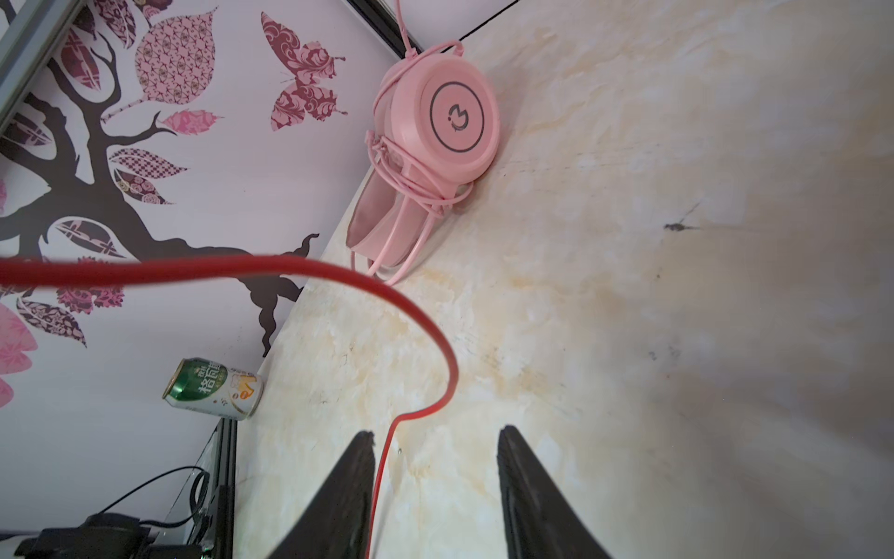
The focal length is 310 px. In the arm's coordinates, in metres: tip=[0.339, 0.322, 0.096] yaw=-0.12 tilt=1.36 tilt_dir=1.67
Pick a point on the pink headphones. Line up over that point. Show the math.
Pink headphones: pixel (433, 142)
Spot straight below the gripper: (564, 490)
Offset right in the image ≈ -0.003 m
Offset up in the image ≈ 0.209 m
Image right, in the arm's axes = (cos(yaw), sin(yaw)) = (cos(-0.12), sin(-0.12)) = (0.993, -0.120)
Image up, in the arm's axes = (-sin(yaw), cos(yaw)) = (0.120, 0.993)
Move = offset right × image right + offset up × image up = -0.003 × (0.993, -0.120) + 0.209 × (0.120, 0.993) = (0.022, 0.208) m
Goal = tip + move = (0.339, 0.322) + (0.022, 0.208) = (0.361, 0.530) m
Length of the move = √(0.022² + 0.208²) = 0.209 m
Lined up to begin with (within 0.02 m)? 0.209 ≥ 0.02, so no
